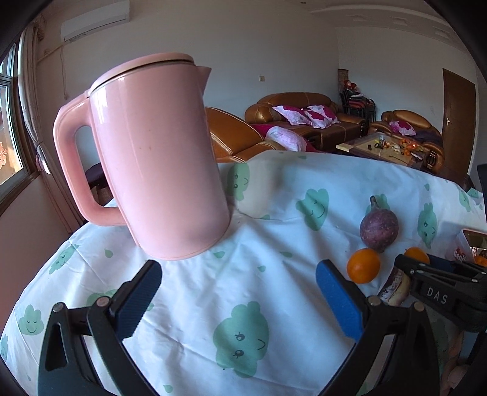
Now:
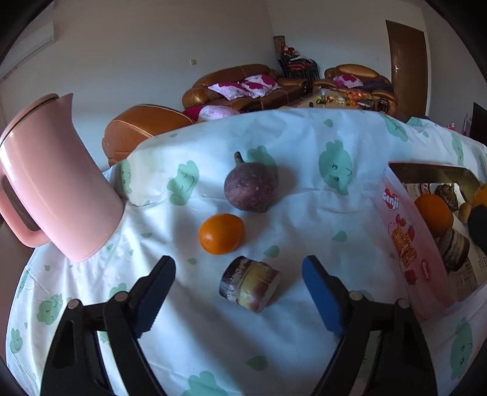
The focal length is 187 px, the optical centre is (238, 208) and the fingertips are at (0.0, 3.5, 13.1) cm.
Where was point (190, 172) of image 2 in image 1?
[320, 200]
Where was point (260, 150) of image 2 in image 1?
[382, 198]
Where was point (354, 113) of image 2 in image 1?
[441, 181]
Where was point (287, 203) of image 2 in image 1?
[397, 249]
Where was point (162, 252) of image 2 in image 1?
[314, 276]
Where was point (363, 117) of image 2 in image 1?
[447, 186]
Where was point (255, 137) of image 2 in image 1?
[380, 186]
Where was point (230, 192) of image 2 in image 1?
[373, 231]
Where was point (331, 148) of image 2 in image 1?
[426, 208]
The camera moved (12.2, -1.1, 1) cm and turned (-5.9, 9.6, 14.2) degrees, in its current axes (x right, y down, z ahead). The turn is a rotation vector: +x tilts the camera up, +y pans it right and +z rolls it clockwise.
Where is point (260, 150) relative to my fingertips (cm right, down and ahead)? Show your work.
In image 1: (382, 198)
Lens distortion: too large to triangulate
Estimated depth ≈ 21.0 cm
Right of the camera ≈ 2.6 cm
Down from the camera ≈ -6.8 cm
Offset = (right, down, depth) - fingertips = (2.6, -6.8, 21.0) - (0.0, 3.5, 13.1) = (2.6, -10.3, 7.9) cm
If I closed now, would that point be between the fingertips? no
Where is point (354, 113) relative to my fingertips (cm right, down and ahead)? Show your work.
In image 1: (441, 181)
Lens distortion: too large to triangulate
Estimated depth ≈ 18.6 cm
Right of the camera ≈ 15.2 cm
Down from the camera ≈ -12.5 cm
Offset = (right, down, depth) - fingertips = (15.2, -12.5, 18.6) - (0.0, 3.5, 13.1) = (15.2, -16.0, 5.5) cm
If I closed now, would that point be between the fingertips? no
